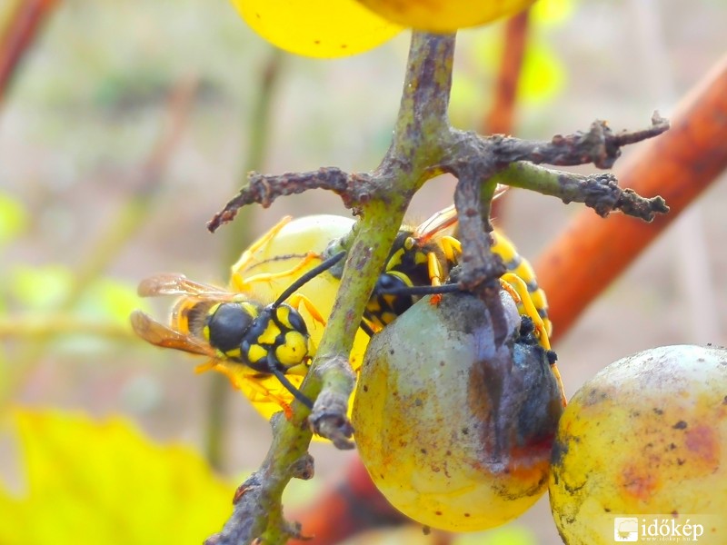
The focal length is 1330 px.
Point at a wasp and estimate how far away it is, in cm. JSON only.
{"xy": [243, 326], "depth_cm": 10.7}
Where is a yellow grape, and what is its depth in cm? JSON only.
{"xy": [455, 415], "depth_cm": 8.5}
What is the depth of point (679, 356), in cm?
8.4
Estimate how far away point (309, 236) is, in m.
0.101
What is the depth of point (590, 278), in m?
0.122
